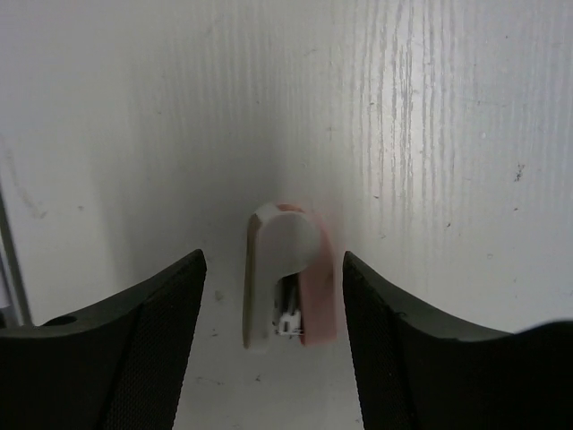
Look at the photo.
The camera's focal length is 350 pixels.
How much more depth does pixel column 149, row 207 have than pixel column 36, row 335? No need to be exact. -> 0.11 m.
How much more depth does pixel column 213, row 363 have than pixel column 416, row 36? No need to be exact. -> 0.04 m.
Give me the range from the camera to pixel column 435, row 188. No need to be exact. -> 0.16 m.
